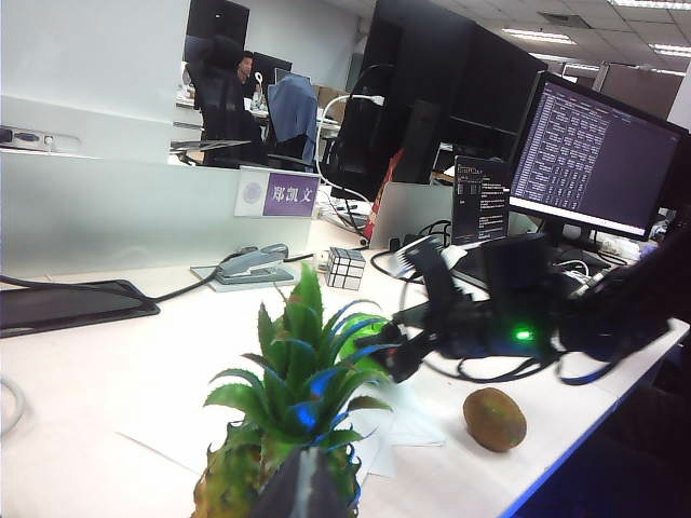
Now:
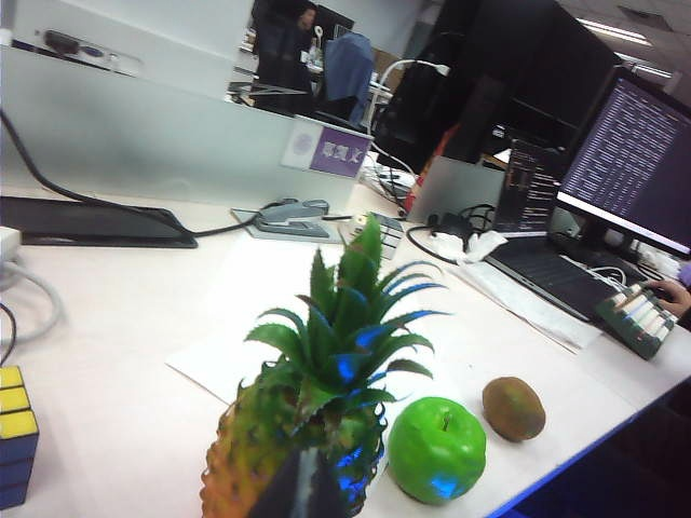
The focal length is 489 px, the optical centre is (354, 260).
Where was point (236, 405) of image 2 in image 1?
[207, 471]
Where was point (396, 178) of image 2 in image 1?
[353, 208]
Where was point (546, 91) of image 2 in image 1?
[481, 104]
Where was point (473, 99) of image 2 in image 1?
[412, 123]
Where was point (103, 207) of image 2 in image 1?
[57, 289]
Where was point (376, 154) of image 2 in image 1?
[329, 189]
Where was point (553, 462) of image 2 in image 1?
[541, 465]
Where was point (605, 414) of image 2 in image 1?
[585, 407]
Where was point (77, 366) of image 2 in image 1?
[47, 458]
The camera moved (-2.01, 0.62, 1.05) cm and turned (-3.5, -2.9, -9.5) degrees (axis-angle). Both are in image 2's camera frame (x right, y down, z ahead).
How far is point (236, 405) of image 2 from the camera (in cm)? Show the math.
In image 1: (207, 471)
Lens distortion: small
Corrected for the turn = (207, 471) rotated by (3.5, 2.9, 9.5) degrees = (207, 410)
Disparity in x = 207 - 236 = -29 px
Pixels from centre = 207 - 354 = -147 px
Depth = (focal length × move right - pixels from centre × move ahead) / disparity = (489 × (-2.01) - (-147) × 1.05) / (-29) = (-982.89 - (-154.35)) / (-29) = -828.54 / (-29) = 28.6 cm
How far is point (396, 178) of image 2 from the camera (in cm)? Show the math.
In image 1: (353, 208)
Lens distortion: small
Corrected for the turn = (353, 208) rotated by (3.5, 2.9, 9.5) degrees = (389, 180)
Disparity in x = 389 - 396 = -7 px, too small to triangulate
Depth by eye ≈ 134.5 cm
